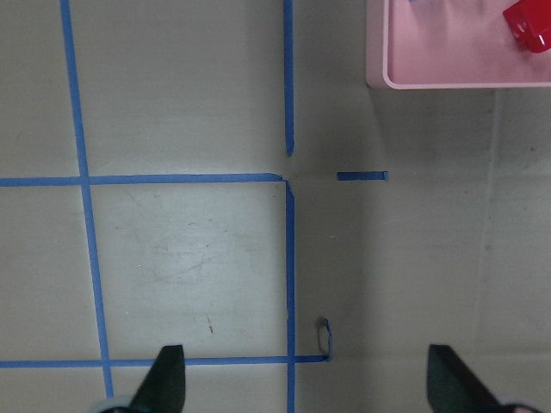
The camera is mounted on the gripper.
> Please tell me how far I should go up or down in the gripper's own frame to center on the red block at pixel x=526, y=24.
up 22.2 cm
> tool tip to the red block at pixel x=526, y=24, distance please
44.5 cm
